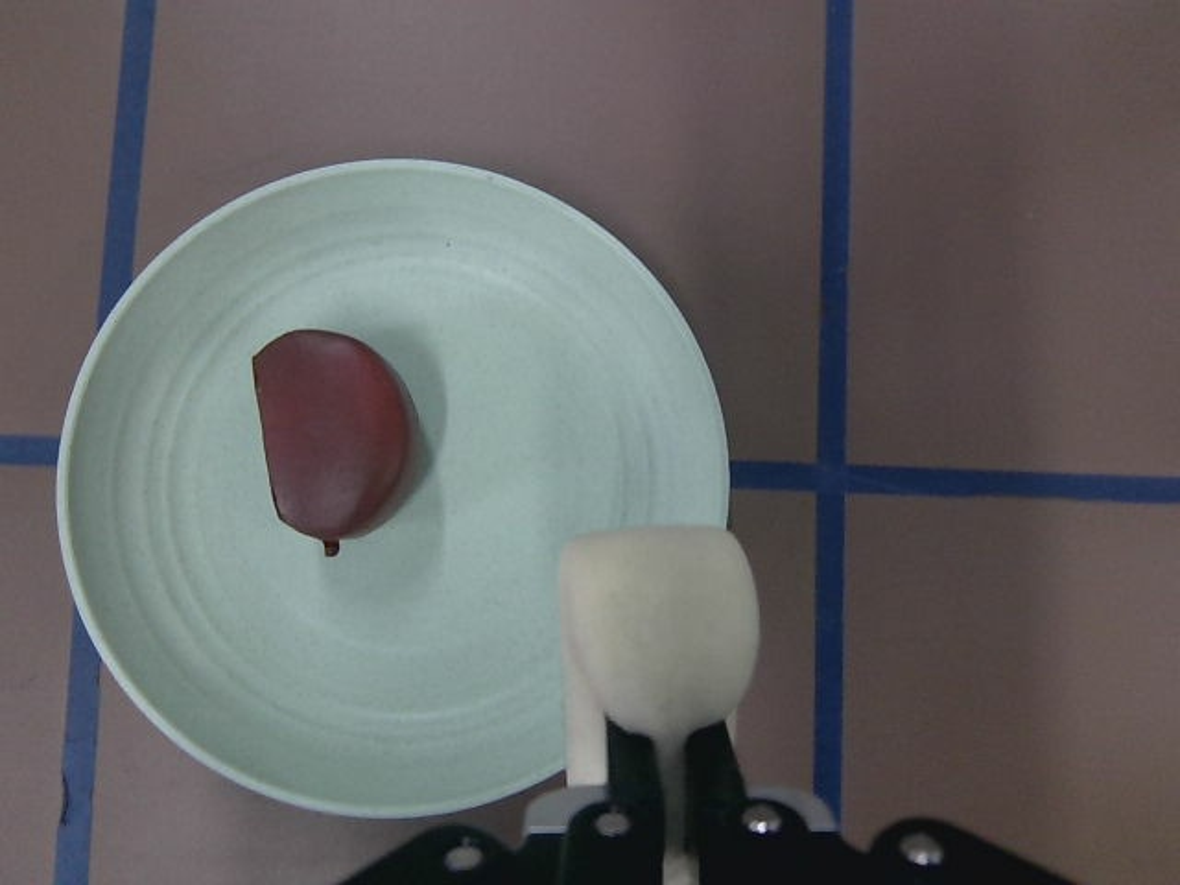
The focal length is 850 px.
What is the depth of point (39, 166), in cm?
28.1
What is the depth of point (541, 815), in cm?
11.9
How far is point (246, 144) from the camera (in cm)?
28.7
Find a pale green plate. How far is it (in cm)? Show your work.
Pixel: (378, 681)
Opposite edges: (195, 754), (559, 203)
Size in the image = sqrt((559 - 195)^2 + (754 - 203)^2) = 660 px
Physical size: about 19.7 cm
Depth = focal length * physical size / size in the image = 850 * 19.7 / 660 = 25.4 cm
